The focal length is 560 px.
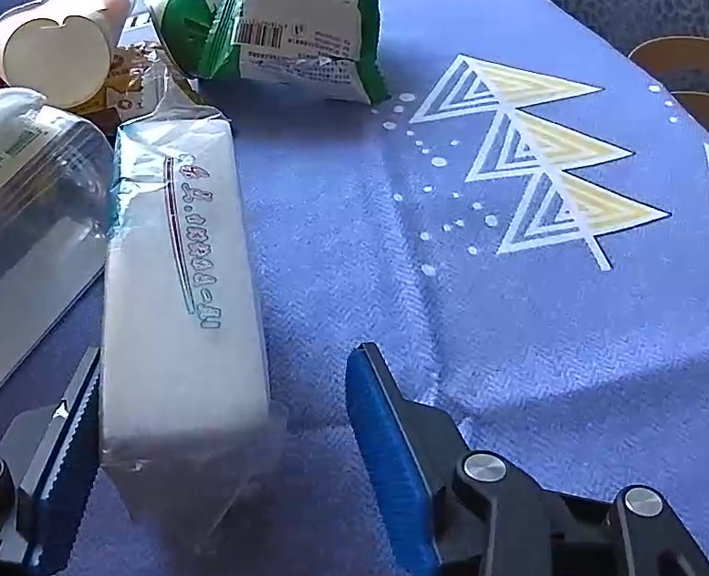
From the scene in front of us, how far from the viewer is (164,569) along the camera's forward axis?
132mm

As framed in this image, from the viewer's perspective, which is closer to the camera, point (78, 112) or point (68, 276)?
point (68, 276)

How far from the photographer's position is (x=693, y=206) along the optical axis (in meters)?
0.19

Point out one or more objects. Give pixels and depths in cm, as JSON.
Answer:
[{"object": "tissue pack", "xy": [179, 286], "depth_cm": 11.0}]

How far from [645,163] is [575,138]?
0.03 m

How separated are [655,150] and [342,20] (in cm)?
15.8

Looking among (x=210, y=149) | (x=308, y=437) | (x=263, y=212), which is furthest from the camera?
(x=263, y=212)

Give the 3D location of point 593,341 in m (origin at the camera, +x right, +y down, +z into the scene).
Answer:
(0.076, 0.018, 0.165)

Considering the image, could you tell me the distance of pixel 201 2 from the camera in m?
0.25

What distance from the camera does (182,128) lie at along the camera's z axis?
0.447ft

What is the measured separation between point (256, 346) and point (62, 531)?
50 mm

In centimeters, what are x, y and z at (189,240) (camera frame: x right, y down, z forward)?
(-3.5, -1.0, 11.7)

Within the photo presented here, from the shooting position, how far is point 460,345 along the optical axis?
170 mm

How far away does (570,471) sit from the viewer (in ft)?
0.47

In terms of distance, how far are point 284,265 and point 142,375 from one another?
10.1cm

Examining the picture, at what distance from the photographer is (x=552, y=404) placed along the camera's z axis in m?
0.15

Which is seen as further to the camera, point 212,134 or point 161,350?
point 212,134

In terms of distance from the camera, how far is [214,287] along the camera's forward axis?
0.366ft
